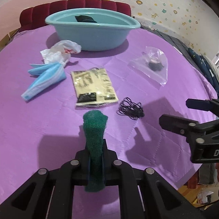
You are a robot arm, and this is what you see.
Let me know the depth of the blue folded mask near x=45, y=79. Answer in a sentence.
The camera is 15.6 cm from the blue folded mask near x=45, y=79.

Tell me the distance between the yellow packet near x=95, y=87 and the blue folded mask near x=45, y=79. Answer in a sentence.
They're about 8.8 cm apart.

Does the teal basin near x=93, y=36 or the purple table near x=11, y=125 sit farther from the camera? Answer in a sentence.
The teal basin is the more distant one.

The yellow packet near x=95, y=87 width? Answer in a sentence.
That'd be about 6.9 cm.

